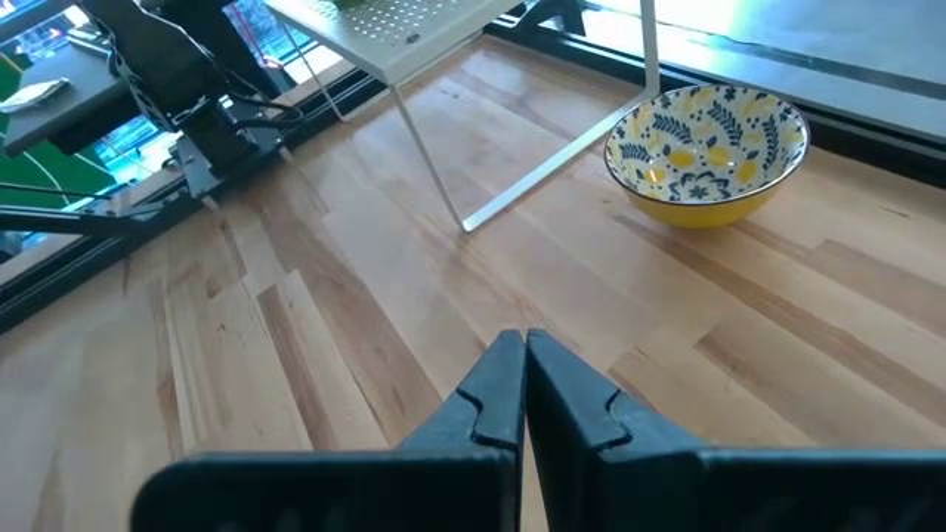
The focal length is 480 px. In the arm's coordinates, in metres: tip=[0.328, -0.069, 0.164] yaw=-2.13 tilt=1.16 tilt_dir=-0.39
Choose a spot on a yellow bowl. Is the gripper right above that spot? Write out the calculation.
Yellow bowl: pixel (707, 145)
Where the gripper would land: below the image
Gap right in the image ≈ 0.108 m
Gap up in the image ≈ 0.246 m
Image right, in the arm's axes = (cos(yaw), sin(yaw)) = (cos(-2.13), sin(-2.13)) = (-0.531, -0.848)
Image up, in the arm's axes = (-sin(yaw), cos(yaw)) = (0.848, -0.531)
Move = gap right × image right + gap up × image up = 0.108 × (-0.531, -0.848) + 0.246 × (0.848, -0.531) = (0.151, -0.222) m
Goal = tip + move = (0.328, -0.069) + (0.151, -0.222) = (0.479, -0.291) m
Distance to move = √(0.151² + (-0.222)²) = 0.268 m
Lined up (within 0.02 m)? 0.268 ≥ 0.02, so no
